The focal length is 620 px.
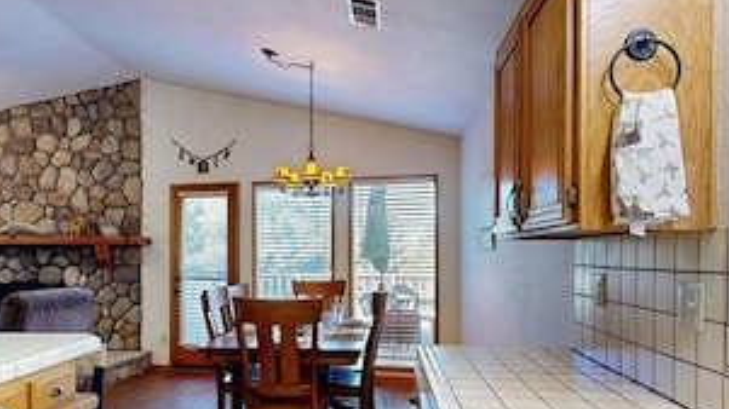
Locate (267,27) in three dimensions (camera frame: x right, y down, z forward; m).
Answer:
(-0.63, -1.11, 4.03)

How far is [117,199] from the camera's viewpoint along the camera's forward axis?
6808 millimetres

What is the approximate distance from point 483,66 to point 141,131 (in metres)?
4.29

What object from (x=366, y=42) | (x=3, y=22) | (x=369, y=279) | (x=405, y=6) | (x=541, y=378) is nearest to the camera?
(x=541, y=378)

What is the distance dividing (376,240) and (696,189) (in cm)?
495

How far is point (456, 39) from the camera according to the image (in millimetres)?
3481

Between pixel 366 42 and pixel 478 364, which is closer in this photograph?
pixel 478 364

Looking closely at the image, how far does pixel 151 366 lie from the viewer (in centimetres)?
643

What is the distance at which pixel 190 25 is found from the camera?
4353 mm

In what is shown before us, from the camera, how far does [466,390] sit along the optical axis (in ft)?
5.22

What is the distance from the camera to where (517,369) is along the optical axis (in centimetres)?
192

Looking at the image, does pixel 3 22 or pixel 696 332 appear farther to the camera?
pixel 3 22

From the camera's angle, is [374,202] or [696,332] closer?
[696,332]

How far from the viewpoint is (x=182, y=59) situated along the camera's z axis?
547 cm

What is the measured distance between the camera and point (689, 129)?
141cm

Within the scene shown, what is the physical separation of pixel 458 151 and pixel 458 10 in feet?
10.4

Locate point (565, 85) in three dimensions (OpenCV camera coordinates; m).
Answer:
(0.45, -0.26, 1.47)

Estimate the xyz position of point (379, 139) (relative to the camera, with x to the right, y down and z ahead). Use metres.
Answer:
(0.13, -0.64, 6.36)

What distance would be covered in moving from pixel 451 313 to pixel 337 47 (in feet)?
10.0

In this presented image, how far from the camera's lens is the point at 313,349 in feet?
10.8

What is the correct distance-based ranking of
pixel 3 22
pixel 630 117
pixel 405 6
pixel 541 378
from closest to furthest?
pixel 630 117, pixel 541 378, pixel 405 6, pixel 3 22

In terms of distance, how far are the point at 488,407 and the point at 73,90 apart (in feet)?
22.0

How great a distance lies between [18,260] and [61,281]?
610mm
